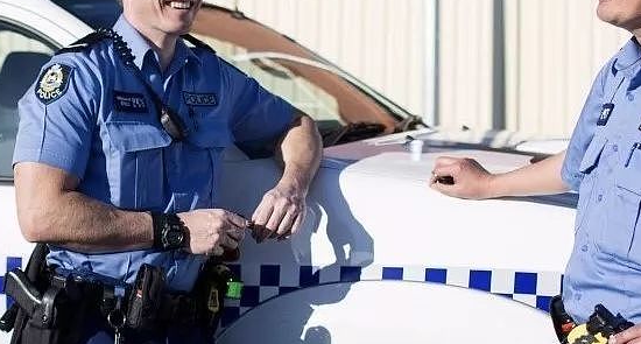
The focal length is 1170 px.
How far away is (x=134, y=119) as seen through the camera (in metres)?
2.62

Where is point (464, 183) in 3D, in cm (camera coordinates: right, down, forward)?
(34, 3, 272)

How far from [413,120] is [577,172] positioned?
1445 mm

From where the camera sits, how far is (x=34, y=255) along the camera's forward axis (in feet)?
8.63

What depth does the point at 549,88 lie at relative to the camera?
29.4 feet

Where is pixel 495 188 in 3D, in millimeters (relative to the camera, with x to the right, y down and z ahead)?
(407, 38, 2695)

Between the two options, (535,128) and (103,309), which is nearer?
(103,309)

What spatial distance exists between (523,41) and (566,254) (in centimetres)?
654

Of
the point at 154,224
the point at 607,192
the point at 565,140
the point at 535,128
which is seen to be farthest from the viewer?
the point at 535,128

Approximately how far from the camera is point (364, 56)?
9.44m

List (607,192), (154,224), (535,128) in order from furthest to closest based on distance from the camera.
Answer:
(535,128) > (154,224) > (607,192)

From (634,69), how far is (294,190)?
2.90 ft

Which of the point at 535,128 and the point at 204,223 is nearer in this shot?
the point at 204,223

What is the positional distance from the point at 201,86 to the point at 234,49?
908 mm

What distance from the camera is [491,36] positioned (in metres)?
9.03

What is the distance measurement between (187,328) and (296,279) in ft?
0.97

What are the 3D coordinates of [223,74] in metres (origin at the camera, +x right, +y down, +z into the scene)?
(-0.24, -0.25, 2.93)

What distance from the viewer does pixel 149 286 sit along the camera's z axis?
2535 millimetres

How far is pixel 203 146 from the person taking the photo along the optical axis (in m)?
2.74

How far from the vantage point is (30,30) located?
3177 millimetres

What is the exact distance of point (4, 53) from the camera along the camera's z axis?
11.4 ft

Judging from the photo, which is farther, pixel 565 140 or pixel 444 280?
pixel 565 140

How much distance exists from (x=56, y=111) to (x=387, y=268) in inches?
32.9
